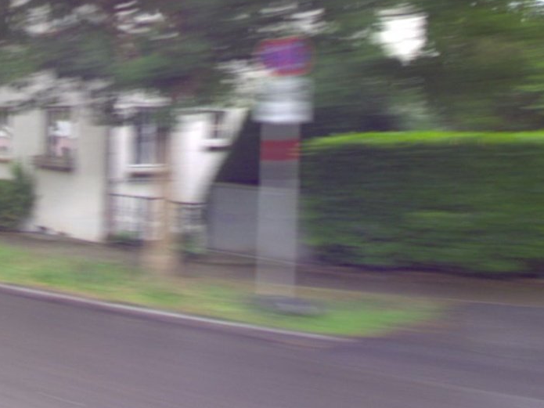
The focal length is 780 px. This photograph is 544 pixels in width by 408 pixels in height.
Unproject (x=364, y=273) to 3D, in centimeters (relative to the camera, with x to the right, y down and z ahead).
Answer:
(125, 94, 1167)

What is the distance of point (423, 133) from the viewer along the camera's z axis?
37.7ft

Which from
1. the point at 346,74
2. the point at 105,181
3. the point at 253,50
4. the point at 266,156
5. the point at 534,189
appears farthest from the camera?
the point at 105,181

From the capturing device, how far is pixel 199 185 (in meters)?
16.6

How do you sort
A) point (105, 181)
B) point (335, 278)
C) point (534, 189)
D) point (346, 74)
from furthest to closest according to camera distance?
point (105, 181) → point (335, 278) → point (534, 189) → point (346, 74)

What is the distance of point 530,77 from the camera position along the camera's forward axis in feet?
32.3

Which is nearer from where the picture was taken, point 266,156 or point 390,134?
point 390,134

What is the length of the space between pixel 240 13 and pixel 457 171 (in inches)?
159

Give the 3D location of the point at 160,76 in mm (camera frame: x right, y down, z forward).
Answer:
(-1347, -1504, 9367)

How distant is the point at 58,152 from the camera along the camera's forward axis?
18015 mm

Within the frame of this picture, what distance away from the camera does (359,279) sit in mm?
11234

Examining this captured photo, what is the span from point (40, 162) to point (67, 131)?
1.42 m

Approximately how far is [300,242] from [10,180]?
30.0ft

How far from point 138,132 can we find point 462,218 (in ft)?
23.0

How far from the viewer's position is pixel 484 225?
35.0ft

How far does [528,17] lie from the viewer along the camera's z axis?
1013cm

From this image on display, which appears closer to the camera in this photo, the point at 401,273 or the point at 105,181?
the point at 401,273

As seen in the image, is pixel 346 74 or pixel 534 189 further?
pixel 534 189

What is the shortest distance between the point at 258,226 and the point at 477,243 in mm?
3558

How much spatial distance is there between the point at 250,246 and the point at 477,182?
390 centimetres

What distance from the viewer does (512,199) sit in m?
10.5

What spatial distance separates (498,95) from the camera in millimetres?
9876

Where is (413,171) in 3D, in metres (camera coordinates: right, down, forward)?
(1.83, -0.44, 11.10)
